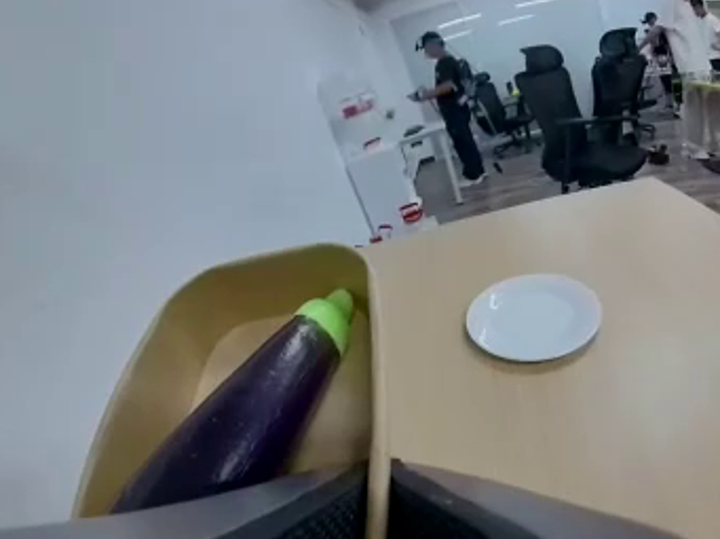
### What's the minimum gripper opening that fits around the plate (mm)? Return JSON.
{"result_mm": 152}

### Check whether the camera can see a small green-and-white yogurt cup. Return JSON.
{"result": false}

